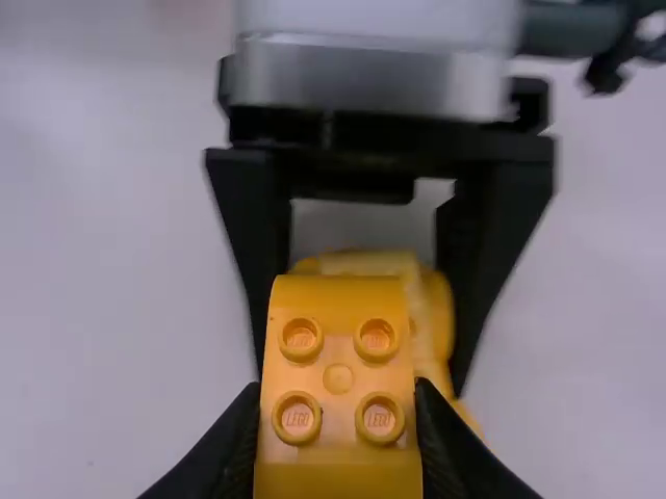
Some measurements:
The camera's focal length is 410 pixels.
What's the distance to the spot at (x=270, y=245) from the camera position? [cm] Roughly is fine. 12cm
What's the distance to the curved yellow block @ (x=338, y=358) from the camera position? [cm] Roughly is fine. 9cm
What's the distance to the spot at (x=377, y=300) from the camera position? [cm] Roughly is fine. 10cm
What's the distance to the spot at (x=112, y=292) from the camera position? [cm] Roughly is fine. 17cm
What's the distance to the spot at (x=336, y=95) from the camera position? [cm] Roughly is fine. 7cm
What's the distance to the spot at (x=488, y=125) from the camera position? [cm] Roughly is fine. 12cm
